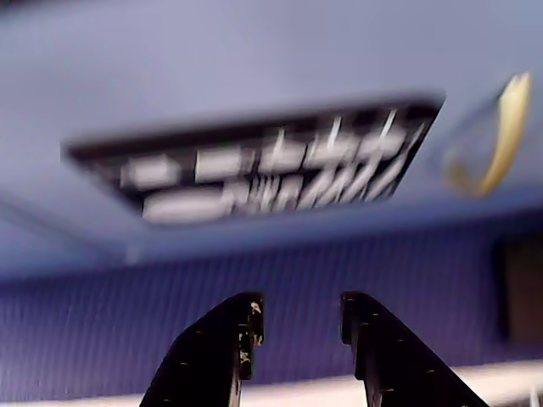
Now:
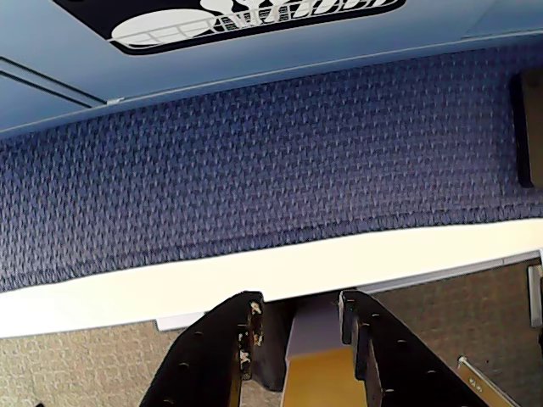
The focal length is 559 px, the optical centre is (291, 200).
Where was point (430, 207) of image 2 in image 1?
out of view
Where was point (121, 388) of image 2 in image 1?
out of view
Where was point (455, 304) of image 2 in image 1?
out of view
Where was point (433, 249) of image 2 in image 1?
out of view
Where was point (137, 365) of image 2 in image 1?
out of view
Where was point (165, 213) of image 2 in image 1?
out of view
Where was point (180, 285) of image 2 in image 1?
out of view
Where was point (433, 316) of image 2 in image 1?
out of view
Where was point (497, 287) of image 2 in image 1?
out of view
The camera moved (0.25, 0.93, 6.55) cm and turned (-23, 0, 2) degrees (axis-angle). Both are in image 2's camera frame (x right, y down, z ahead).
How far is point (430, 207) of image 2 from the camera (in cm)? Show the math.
Same point in image 1: out of view, so can't triangulate
Depth: about 33.8 cm
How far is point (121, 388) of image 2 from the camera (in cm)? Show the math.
Same point in image 1: out of view, so can't triangulate
Depth: about 108.5 cm
